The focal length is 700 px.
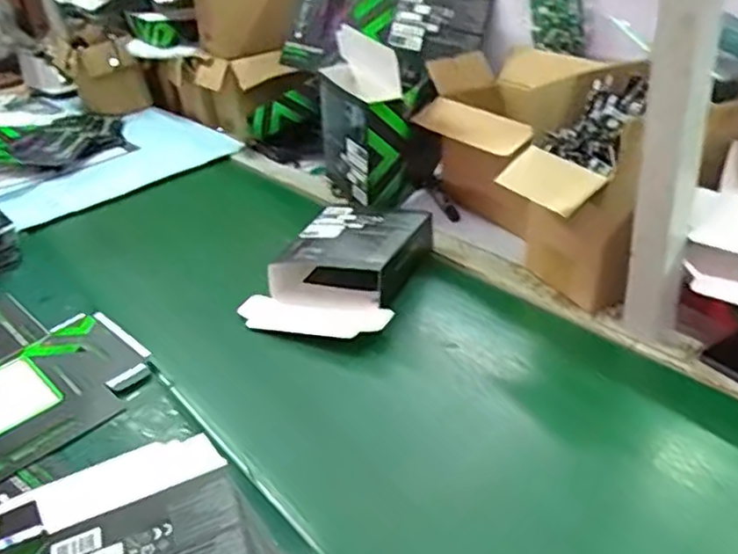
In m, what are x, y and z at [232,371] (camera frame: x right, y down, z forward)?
(-0.164, 0.113, 0.826)

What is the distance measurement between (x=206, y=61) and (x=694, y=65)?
1.10m

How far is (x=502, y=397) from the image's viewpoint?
2.440 feet

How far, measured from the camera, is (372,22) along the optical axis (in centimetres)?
122.9

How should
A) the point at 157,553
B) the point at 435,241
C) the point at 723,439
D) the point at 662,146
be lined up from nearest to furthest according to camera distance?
1. the point at 157,553
2. the point at 662,146
3. the point at 723,439
4. the point at 435,241

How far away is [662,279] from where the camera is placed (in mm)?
727

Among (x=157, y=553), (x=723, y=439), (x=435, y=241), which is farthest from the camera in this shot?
(x=435, y=241)

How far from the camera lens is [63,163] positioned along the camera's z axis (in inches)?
51.46

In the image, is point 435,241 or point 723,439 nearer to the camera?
point 723,439

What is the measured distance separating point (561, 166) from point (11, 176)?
990 mm

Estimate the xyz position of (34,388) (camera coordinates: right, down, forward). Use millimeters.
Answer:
(-370, 123, 754)

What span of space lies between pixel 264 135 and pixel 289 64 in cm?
15.3

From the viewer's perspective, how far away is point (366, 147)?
104.1cm

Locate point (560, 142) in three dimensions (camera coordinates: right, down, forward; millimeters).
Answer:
(224, -158, 829)

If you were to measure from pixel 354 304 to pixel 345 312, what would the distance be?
0.02 m

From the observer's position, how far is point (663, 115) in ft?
2.14

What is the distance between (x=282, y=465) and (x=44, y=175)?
0.84 metres

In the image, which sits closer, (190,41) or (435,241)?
(435,241)

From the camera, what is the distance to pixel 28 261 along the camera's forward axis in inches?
40.62

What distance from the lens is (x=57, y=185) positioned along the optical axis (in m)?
1.28

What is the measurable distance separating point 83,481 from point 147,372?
0.586ft

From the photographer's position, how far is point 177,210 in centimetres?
122.6

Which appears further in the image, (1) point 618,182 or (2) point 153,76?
(2) point 153,76
